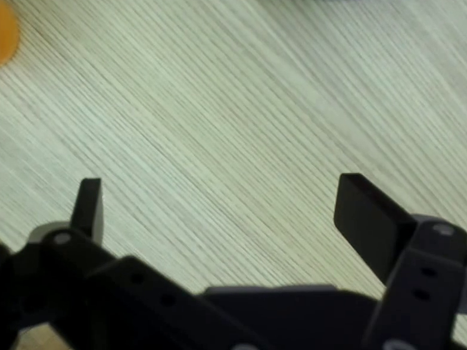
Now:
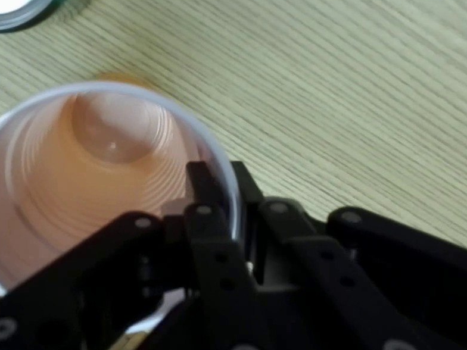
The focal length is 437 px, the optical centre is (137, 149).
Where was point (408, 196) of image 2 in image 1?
[207, 155]
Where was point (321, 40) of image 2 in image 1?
[154, 15]
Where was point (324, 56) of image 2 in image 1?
[155, 27]
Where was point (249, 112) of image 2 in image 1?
[95, 59]
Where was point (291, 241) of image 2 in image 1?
on the gripper
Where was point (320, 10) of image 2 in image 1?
out of view
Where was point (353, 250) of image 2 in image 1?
on the gripper
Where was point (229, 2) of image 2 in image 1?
out of view
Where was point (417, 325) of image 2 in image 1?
on the gripper
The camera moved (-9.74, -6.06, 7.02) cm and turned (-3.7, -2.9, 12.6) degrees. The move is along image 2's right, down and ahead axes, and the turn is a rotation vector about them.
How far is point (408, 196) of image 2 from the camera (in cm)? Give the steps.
In image 1: (207, 155)
Lens distortion: small
With the camera's turn undone = (207, 155) rotated by (3.7, 2.9, -12.6) degrees = (226, 109)
Shift in x = 226 - 408 = -182 px
Pixels from centre = 226 - 137 = 89 px
Depth = (focal length * move right - pixels from centre * move ahead) / shift = (437 * (-9.74) - 89 * 7.02) / (-182) = (-4256.38 - 624.78) / (-182) = -4881.16 / (-182) = 26.8 cm
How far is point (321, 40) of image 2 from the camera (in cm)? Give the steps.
In image 1: (154, 15)
Lens distortion: small
With the camera's turn undone = (154, 15) rotated by (3.7, 2.9, -12.6) degrees = (143, -20)
Shift in x = 143 - 321 = -178 px
Pixels from centre = 143 - 137 = 6 px
Depth = (focal length * move right - pixels from centre * move ahead) / shift = (437 * (-9.74) - 6 * 7.02) / (-178) = (-4256.38 - 42.12) / (-178) = -4298.5 / (-178) = 24.1 cm
